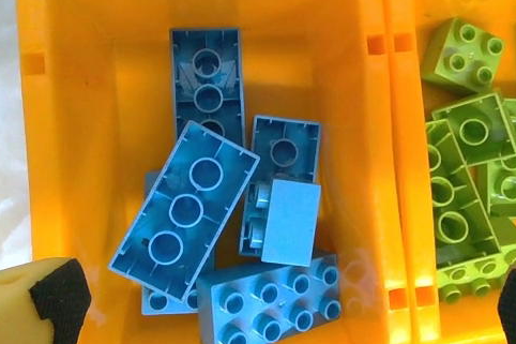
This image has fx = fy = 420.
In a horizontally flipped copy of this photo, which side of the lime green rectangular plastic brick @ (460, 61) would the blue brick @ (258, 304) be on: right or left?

Right.

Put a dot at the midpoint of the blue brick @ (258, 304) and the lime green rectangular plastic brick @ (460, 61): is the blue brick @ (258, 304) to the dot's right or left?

Left.

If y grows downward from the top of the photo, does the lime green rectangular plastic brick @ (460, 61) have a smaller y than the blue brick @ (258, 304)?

Yes.

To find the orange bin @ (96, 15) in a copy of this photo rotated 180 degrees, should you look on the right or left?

Right.

